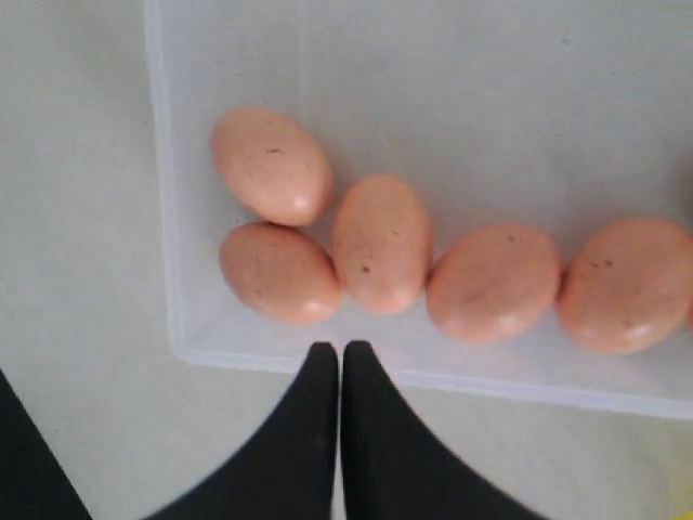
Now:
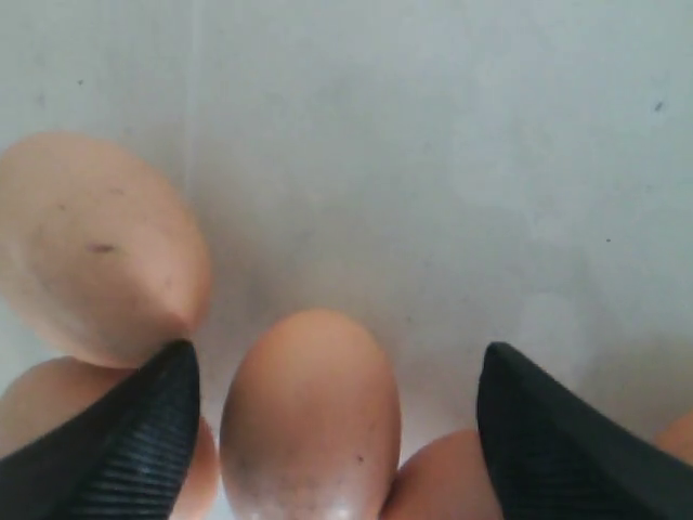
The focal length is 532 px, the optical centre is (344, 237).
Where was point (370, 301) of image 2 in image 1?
[431, 190]
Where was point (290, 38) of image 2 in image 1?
[375, 40]
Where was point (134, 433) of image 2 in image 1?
on the gripper
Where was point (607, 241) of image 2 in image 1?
[572, 136]
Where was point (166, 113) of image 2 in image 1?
[306, 90]
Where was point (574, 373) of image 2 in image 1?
[561, 222]
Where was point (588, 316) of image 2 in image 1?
[566, 184]
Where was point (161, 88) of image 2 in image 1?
[304, 76]
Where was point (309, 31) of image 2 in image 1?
[386, 35]
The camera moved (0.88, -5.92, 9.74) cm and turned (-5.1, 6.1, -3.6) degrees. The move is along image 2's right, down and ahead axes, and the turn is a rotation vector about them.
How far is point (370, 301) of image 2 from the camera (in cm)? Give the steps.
Match in image 1: (431, 190)
Lens distortion: small
Without the rotation = (431, 190) rotated by (5.1, -6.1, 3.6) degrees = (379, 146)
Shift in y = 146 - 301 = -155 px
Pixels from centre = 146 - 237 = -91 px
Depth = (focal length × move down - pixels from centre × move ahead) / shift = (532 × (-5.92) - (-91) × 9.74) / (-155) = (-3149.44 - (-886.34)) / (-155) = -2263.1 / (-155) = 14.6 cm
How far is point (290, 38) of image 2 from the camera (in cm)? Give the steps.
Match in image 1: (375, 40)
Lens distortion: small
Without the rotation = (375, 40) rotated by (5.1, -6.1, 3.6) degrees = (333, -15)
Shift in y = -15 - 38 = -53 px
Pixels from centre = -15 - 237 = -252 px
Depth = (focal length × move down - pixels from centre × move ahead) / shift = (532 × (-5.92) - (-252) × 9.74) / (-53) = (-3149.44 - (-2454.48)) / (-53) = -694.96 / (-53) = 13.1 cm
